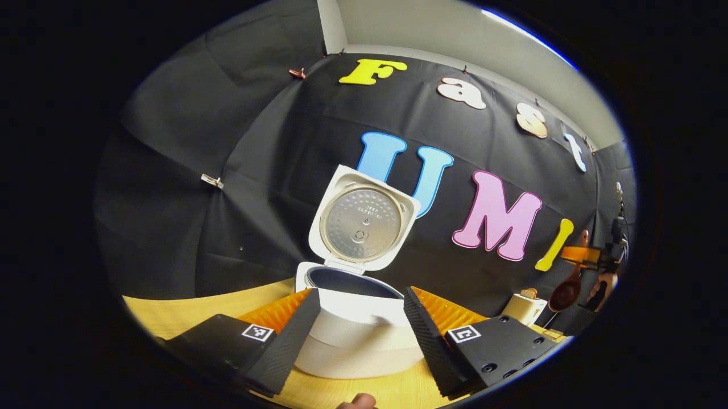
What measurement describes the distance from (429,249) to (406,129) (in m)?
0.49

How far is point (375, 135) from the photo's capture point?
0.61 metres

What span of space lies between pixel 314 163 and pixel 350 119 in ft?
0.82

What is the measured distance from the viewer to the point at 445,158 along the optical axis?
567 mm

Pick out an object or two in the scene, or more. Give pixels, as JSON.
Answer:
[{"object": "rice cooker", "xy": [355, 318]}, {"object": "wood table", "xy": [187, 312]}]

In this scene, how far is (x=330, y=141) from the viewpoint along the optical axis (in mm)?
643

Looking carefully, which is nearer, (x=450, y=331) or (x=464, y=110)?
(x=450, y=331)

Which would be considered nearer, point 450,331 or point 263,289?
point 450,331

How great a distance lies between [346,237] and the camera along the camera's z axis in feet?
1.39

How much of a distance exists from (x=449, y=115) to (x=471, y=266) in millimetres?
667

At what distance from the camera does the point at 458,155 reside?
0.56m

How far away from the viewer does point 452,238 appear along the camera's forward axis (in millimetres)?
555

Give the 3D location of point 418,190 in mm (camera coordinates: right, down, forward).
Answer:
(178, -73, 577)

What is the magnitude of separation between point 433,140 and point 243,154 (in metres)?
0.73

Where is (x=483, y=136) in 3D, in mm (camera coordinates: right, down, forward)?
(467, -328, 547)

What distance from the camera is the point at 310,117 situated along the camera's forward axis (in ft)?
2.20

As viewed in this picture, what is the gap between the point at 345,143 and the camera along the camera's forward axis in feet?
2.07

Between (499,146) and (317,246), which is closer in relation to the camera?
(317,246)
